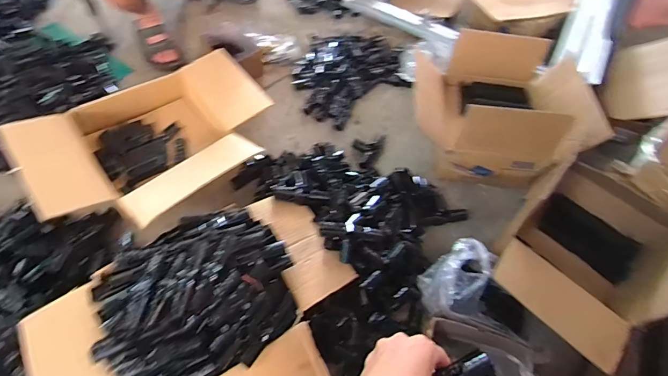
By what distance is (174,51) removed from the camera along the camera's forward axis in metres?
1.26

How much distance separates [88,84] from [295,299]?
0.91 m

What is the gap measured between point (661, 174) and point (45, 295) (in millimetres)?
1329

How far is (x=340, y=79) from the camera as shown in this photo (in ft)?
4.06

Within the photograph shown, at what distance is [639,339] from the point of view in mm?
901

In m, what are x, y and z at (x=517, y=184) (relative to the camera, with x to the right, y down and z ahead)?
(0.496, -0.010, 1.047)

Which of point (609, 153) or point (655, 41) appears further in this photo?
point (609, 153)

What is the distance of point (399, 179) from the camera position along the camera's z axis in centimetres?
101.1

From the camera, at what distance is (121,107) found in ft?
3.28

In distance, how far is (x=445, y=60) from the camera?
1.26 m

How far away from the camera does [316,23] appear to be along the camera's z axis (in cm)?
151.3

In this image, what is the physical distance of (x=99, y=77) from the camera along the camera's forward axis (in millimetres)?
1121

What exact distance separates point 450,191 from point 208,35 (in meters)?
0.90

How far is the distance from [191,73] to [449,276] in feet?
2.81

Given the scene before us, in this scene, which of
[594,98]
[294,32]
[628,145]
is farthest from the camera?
[294,32]

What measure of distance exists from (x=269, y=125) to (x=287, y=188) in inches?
15.68

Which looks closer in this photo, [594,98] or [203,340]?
[203,340]

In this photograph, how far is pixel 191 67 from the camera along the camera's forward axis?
3.448ft

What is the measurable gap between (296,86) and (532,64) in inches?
28.53

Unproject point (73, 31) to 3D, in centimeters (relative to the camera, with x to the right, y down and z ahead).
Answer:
(-89.2, -53.4, 126.3)

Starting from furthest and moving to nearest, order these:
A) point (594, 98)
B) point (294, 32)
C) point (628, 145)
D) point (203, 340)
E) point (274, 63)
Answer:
point (294, 32) → point (274, 63) → point (628, 145) → point (594, 98) → point (203, 340)

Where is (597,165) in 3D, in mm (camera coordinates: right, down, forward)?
(821, -72, 1209)

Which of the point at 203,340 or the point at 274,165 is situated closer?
the point at 203,340
